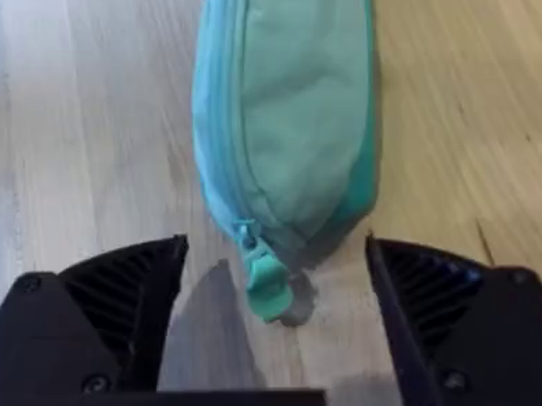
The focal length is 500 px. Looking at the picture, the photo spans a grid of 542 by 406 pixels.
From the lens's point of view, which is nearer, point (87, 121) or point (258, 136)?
point (258, 136)

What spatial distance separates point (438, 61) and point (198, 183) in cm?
13.4

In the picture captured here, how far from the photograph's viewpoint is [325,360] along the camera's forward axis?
0.726ft

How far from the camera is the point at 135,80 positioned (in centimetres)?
28.5

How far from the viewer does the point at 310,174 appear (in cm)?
18.4

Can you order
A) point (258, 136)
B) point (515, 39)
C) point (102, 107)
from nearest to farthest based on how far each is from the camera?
point (258, 136) < point (515, 39) < point (102, 107)

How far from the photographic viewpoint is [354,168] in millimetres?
205

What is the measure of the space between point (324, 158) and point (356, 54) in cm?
4.7

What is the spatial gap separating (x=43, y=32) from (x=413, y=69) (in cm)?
22.4

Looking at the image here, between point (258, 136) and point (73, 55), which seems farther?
point (73, 55)

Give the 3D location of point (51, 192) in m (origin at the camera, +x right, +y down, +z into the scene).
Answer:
(-0.121, -0.006, 0.278)

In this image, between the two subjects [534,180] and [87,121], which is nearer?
[534,180]

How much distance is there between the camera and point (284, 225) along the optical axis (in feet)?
0.596

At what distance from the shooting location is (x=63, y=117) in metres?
0.290

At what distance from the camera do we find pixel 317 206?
0.190 m

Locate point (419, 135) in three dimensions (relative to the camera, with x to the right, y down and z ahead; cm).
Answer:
(7.0, -3.2, 23.8)

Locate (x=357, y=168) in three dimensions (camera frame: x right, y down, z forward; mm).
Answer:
(36, -14, 207)

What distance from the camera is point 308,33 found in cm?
18.0

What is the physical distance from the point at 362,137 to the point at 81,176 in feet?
0.520

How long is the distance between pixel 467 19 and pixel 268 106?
0.139m

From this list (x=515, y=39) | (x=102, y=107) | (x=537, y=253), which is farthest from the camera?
(x=102, y=107)

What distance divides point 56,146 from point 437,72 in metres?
0.209

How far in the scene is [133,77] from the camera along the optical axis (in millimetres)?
286
